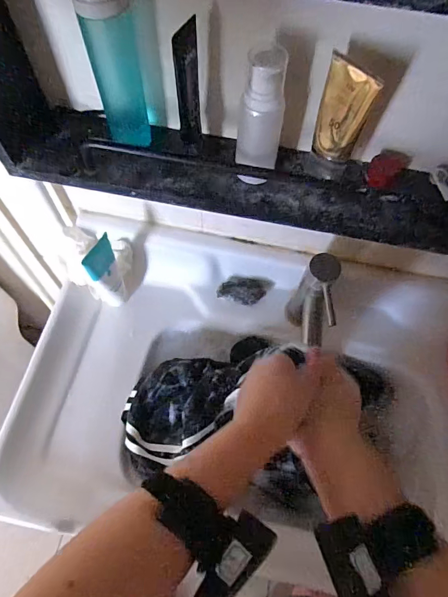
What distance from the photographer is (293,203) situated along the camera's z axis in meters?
0.452

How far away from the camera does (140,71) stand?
41.1cm

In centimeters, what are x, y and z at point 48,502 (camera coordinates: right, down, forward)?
(-25.7, 29.9, 60.1)

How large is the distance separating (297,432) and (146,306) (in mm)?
411

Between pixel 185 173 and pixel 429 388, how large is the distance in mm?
522

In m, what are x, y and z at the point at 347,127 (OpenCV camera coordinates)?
(0.115, -0.159, 0.382)

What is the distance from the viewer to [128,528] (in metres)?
0.292

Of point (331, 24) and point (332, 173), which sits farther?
point (332, 173)

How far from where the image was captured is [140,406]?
0.612 meters

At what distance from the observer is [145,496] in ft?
1.006

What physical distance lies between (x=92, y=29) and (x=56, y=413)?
0.521 metres

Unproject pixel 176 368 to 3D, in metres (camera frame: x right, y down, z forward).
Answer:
(-0.074, 0.109, 0.644)

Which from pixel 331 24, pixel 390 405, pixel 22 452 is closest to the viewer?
pixel 331 24

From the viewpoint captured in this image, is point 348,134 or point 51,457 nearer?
point 348,134

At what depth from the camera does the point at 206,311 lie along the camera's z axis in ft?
2.397

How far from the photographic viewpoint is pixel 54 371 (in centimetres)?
65.1

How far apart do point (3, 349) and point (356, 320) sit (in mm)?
938

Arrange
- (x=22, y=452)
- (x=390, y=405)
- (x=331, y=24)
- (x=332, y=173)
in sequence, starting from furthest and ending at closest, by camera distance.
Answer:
(x=390, y=405) > (x=22, y=452) > (x=332, y=173) > (x=331, y=24)

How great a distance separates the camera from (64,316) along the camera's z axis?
67.8 cm

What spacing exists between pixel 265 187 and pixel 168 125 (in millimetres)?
145

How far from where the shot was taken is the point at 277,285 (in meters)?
0.720

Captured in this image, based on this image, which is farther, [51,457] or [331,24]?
[51,457]

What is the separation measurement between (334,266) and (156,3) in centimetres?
36.4
